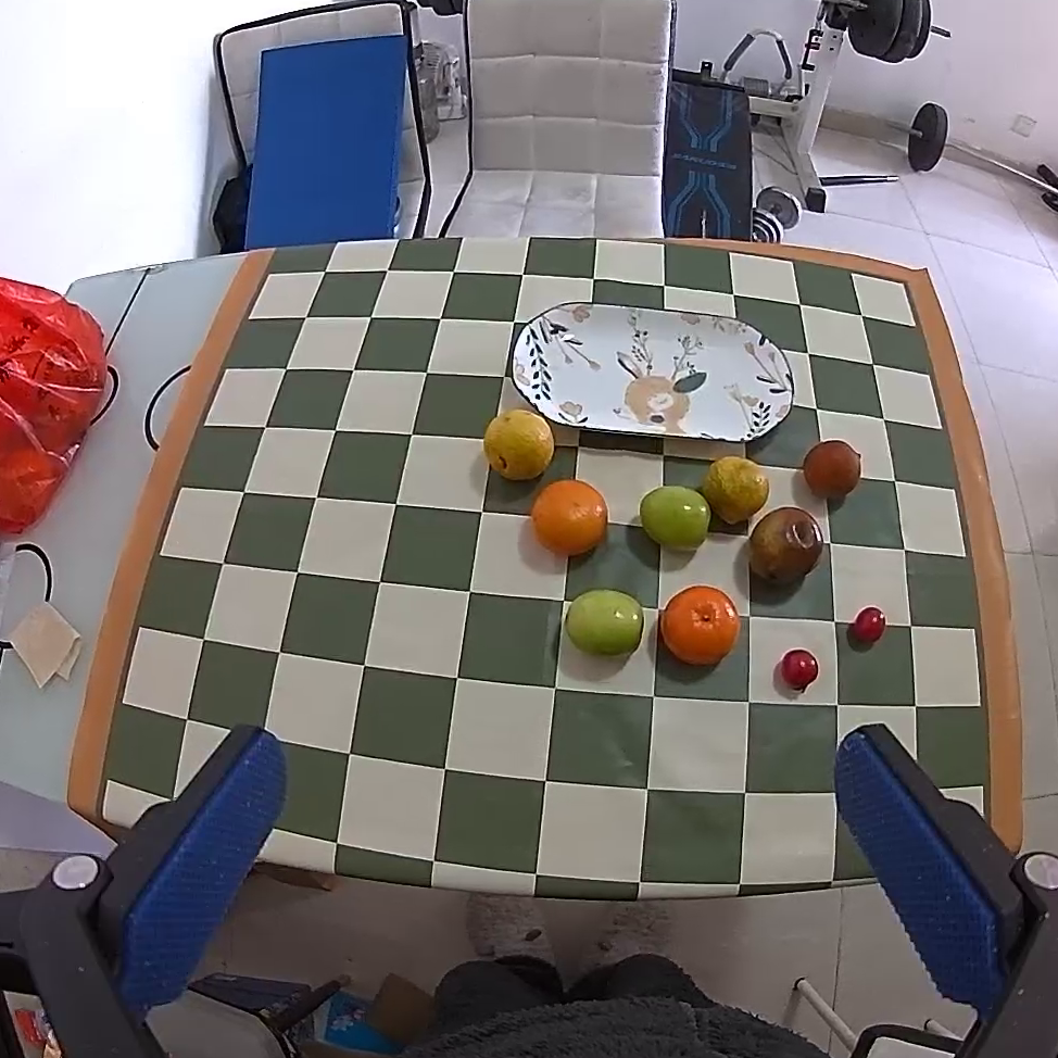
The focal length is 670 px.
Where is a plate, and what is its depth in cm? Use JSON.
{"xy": [653, 376], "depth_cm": 65.0}
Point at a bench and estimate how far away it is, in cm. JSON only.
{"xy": [378, 773], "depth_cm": 49.9}
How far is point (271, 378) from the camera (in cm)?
66.1
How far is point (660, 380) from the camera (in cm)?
64.9
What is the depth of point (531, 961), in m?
0.92
